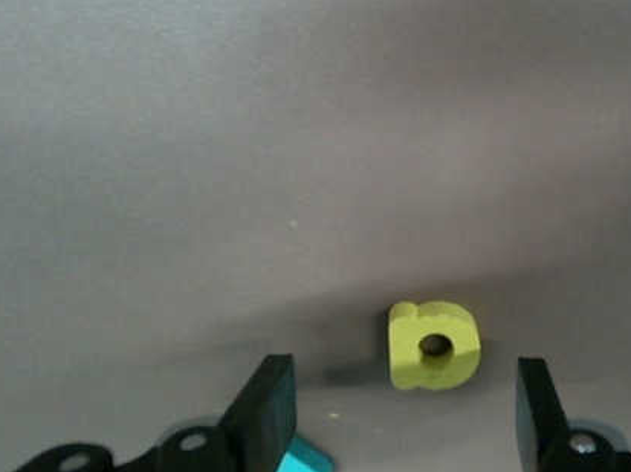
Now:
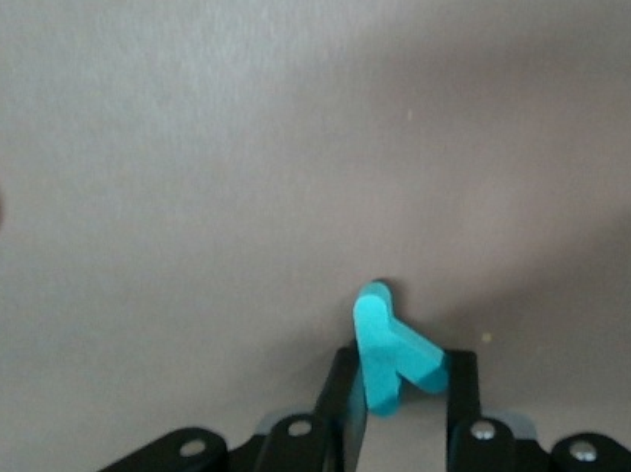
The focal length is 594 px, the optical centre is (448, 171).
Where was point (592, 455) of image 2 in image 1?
on the gripper
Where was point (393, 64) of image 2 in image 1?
[283, 175]
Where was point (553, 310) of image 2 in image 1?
[396, 404]
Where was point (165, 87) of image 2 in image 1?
[56, 152]
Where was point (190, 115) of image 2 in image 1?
[78, 182]
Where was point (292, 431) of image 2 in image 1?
on the gripper
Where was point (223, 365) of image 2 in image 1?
[82, 404]
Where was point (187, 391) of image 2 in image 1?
[42, 422]
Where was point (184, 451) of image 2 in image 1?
on the gripper
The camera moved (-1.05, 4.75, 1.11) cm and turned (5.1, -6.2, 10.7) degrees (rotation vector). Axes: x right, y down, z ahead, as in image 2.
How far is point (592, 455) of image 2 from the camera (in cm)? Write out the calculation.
Match in image 1: it moves with the camera, so can't triangulate
Depth ~ 10.7 cm
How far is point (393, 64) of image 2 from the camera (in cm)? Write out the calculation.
Match in image 1: (283, 175)
Lens distortion: small
Without the rotation = (283, 175) rotated by (-5.1, 6.2, -10.7) degrees = (358, 251)
Shift in y = 251 - 64 = 187 px
Pixels from centre = 251 - 171 = 80 px
Depth = (focal length * move down - pixels from centre * move ahead) / shift = (594 * 4.75 - 80 * 1.11) / 187 = (2821.5 - 88.8) / 187 = 2732.7 / 187 = 14.6 cm
